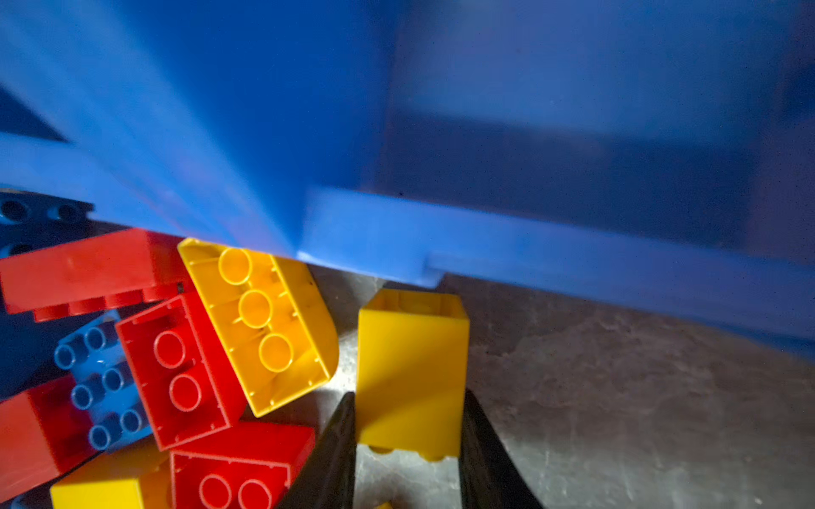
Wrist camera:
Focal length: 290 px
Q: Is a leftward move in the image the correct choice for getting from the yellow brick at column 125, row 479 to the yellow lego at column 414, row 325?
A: No
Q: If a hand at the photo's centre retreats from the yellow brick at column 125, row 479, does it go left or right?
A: Right
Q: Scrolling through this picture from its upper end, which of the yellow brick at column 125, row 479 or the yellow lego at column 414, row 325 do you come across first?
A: The yellow lego
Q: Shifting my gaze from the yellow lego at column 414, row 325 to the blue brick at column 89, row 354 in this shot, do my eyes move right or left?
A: Left
